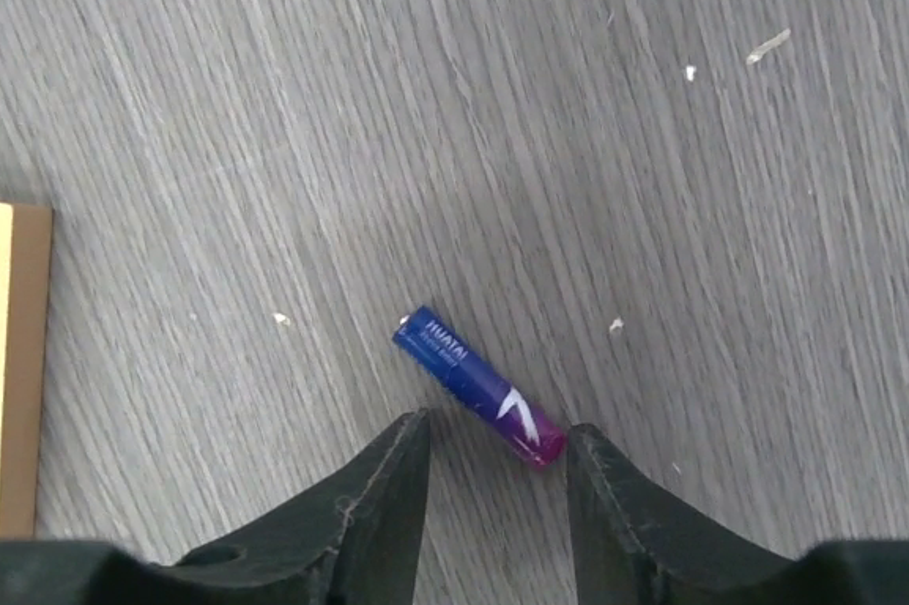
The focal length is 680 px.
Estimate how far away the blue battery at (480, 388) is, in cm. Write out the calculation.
True span ≈ 4.6 cm
Endpoints: (403, 317), (556, 458)
Apparent span = √((556 − 403)² + (458 − 317)²) = 208 px
Depth = focal length × true span ÷ apparent span = 680 × 4.6 ÷ 208 = 15.0 cm
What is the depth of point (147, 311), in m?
0.144
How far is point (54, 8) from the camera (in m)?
0.133
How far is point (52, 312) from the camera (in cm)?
14.2
